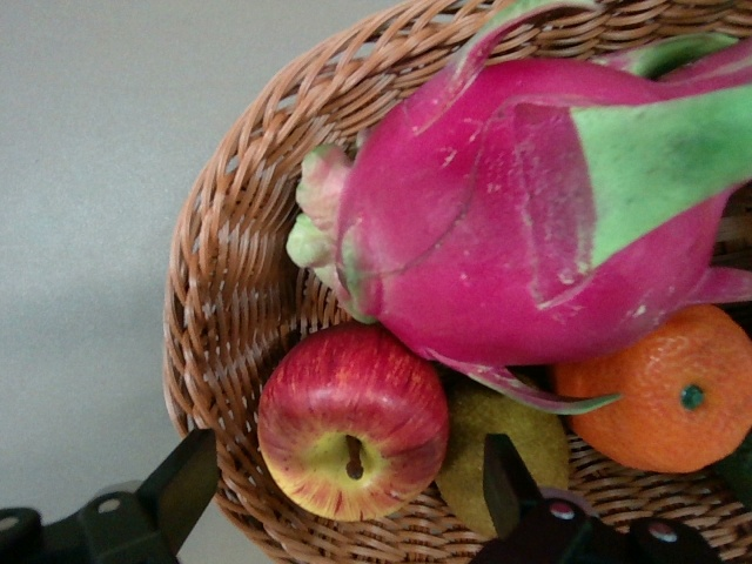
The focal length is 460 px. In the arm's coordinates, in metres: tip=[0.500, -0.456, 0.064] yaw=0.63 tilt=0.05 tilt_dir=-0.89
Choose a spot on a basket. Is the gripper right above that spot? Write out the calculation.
Basket: pixel (241, 304)
Going straight down, the gripper lands at: (351, 459)
Offset right in the picture ≈ -0.042 m
Offset up in the picture ≈ 0.054 m
Picture right, in the arm's axes = (cos(yaw), sin(yaw)) = (cos(0.63), sin(0.63)) = (0.808, 0.589)
Picture up, in the arm's axes = (-sin(yaw), cos(yaw)) = (-0.589, 0.808)
Move = offset right × picture right + offset up × picture up = -0.042 × (0.808, 0.589) + 0.054 × (-0.589, 0.808) = (-0.066, 0.019) m
Target = tip + move = (0.500, -0.456) + (-0.066, 0.019) = (0.434, -0.437) m
Distance to move = √((-0.066)² + 0.019²) = 0.069 m
Lined up (within 0.02 m)? 0.069 ≥ 0.02, so no
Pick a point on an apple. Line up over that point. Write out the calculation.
Apple: pixel (354, 410)
Going straight down, the gripper lands at: (351, 459)
Offset right in the picture ≈ 0.003 m
Offset up in the picture ≈ 0.024 m
Picture right, in the arm's axes = (cos(yaw), sin(yaw)) = (cos(0.63), sin(0.63)) = (0.808, 0.589)
Picture up, in the arm's axes = (-sin(yaw), cos(yaw)) = (-0.589, 0.808)
Move = offset right × picture right + offset up × picture up = 0.003 × (0.808, 0.589) + 0.024 × (-0.589, 0.808) = (-0.012, 0.021) m
Target = tip + move = (0.500, -0.456) + (-0.012, 0.021) = (0.488, -0.435) m
Distance to move = √((-0.012)² + 0.021²) = 0.024 m
Lined up already (within 0.02 m)? 0.024 ≥ 0.02, so no
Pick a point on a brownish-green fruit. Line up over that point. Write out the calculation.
Brownish-green fruit: pixel (482, 411)
Going straight down, the gripper lands at: (351, 459)
Offset right in the picture ≈ 0.051 m
Offset up in the picture ≈ 0.010 m
Picture right, in the arm's axes = (cos(yaw), sin(yaw)) = (cos(0.63), sin(0.63)) = (0.808, 0.589)
Picture up, in the arm's axes = (-sin(yaw), cos(yaw)) = (-0.589, 0.808)
Move = offset right × picture right + offset up × picture up = 0.051 × (0.808, 0.589) + 0.010 × (-0.589, 0.808) = (0.035, 0.038) m
Target = tip + move = (0.500, -0.456) + (0.035, 0.038) = (0.535, -0.418) m
Distance to move = √(0.035² + 0.038²) = 0.052 m
Lined up already (within 0.02 m)? 0.052 ≥ 0.02, so no
